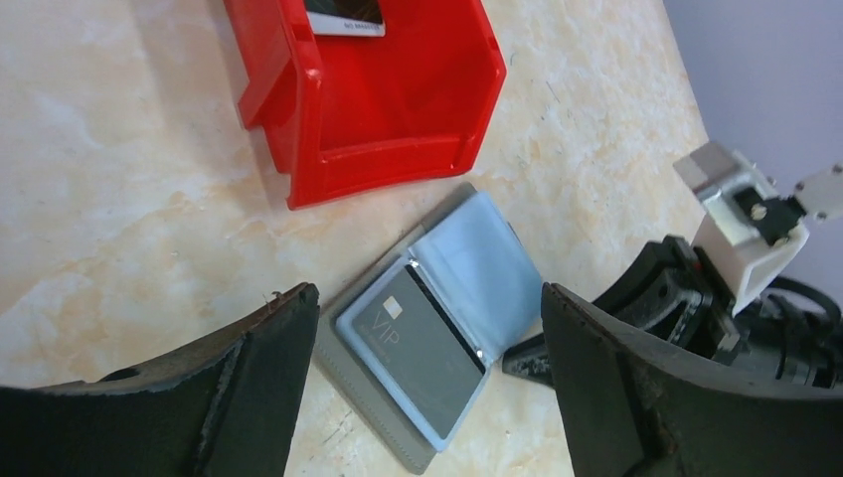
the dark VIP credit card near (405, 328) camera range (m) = 0.23
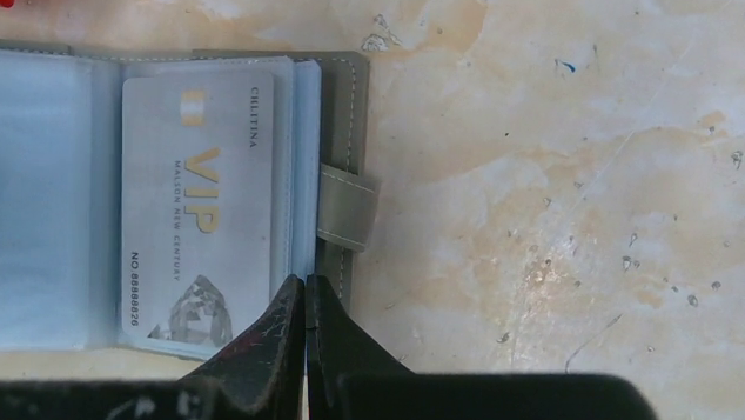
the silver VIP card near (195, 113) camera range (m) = 0.16
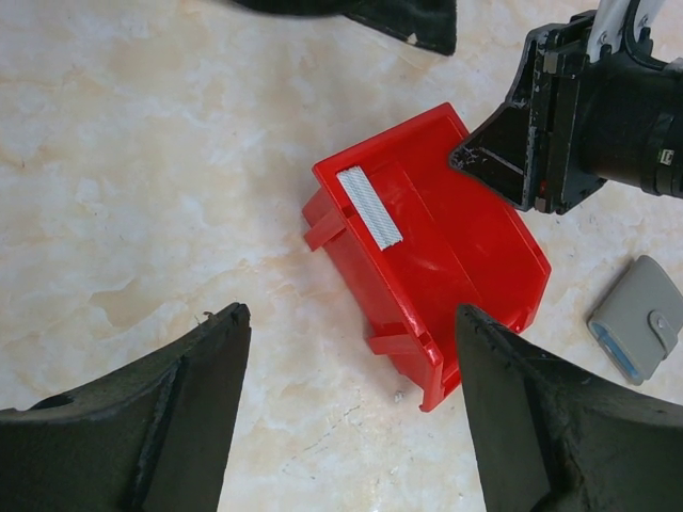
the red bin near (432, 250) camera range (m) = 0.38
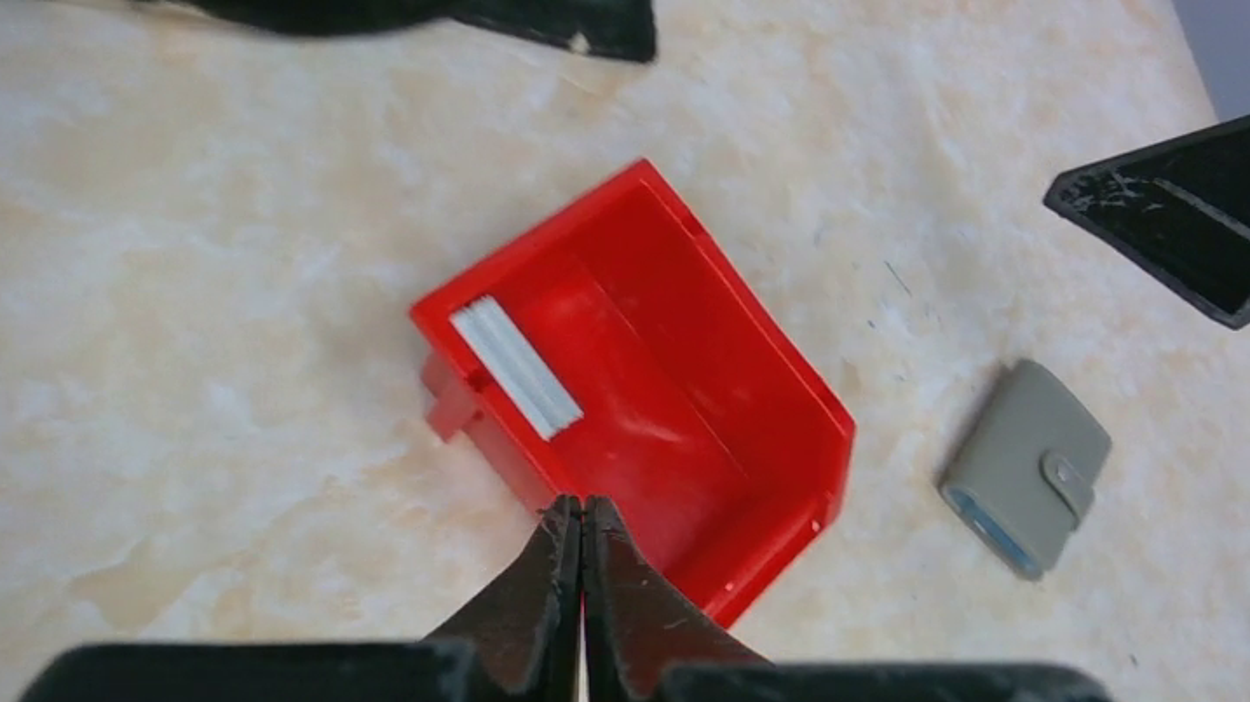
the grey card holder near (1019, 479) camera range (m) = 0.41
